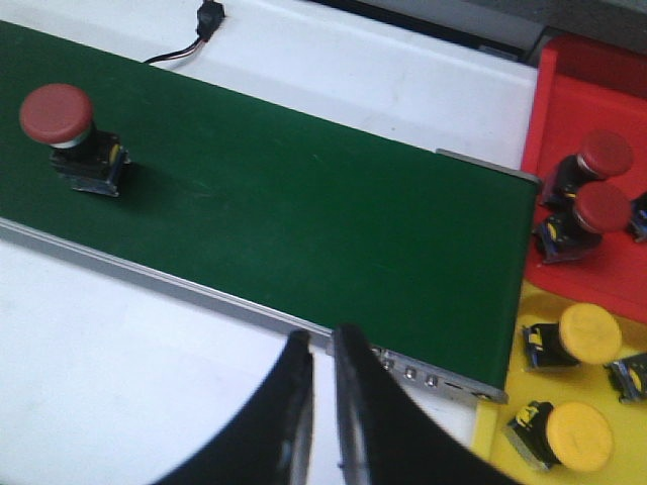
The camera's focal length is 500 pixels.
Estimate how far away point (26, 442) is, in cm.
34.0
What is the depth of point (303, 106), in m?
0.456
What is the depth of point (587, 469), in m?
0.281
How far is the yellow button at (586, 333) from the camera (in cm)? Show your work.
True span ≈ 3.6 cm
Endpoints: (559, 333), (621, 333)
Apparent span = 621 − 559 = 62 px
Distance = focal length × true span ÷ apparent span = 500 × 3.6 ÷ 62 = 29.0 cm
